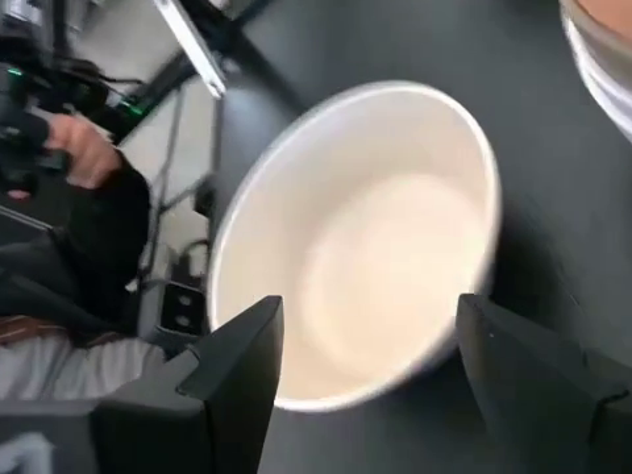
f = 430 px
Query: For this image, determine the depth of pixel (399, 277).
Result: 25.8 cm
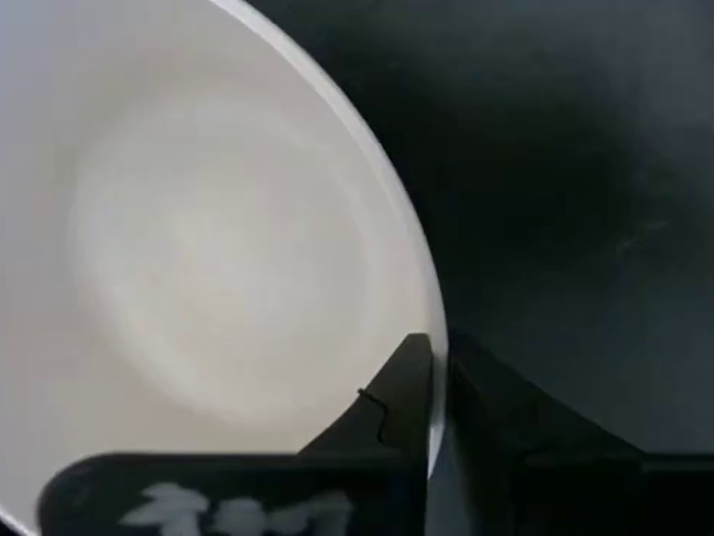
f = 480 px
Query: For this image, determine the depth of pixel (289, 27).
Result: 15.6 cm
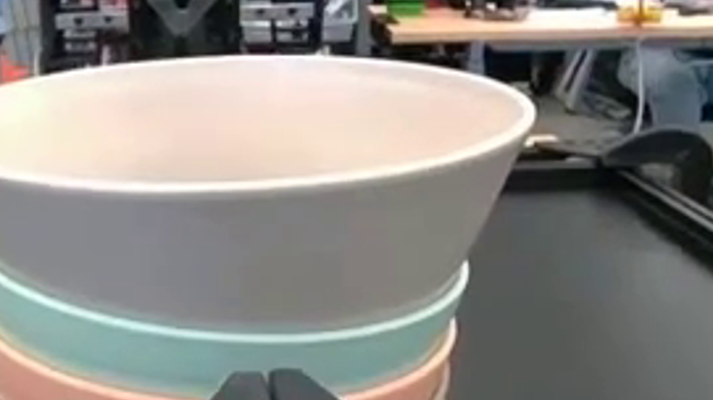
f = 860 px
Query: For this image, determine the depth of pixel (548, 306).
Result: 56.9 cm
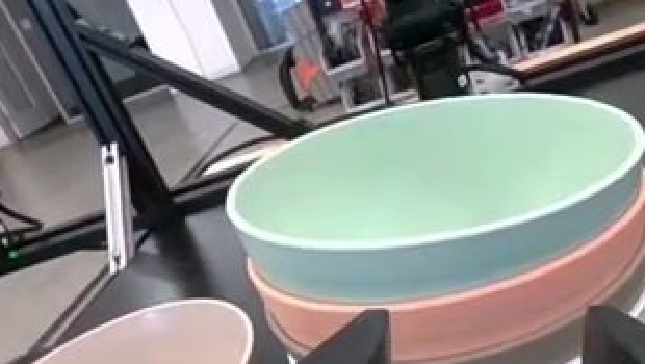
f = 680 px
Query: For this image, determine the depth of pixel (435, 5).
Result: 69.0 cm
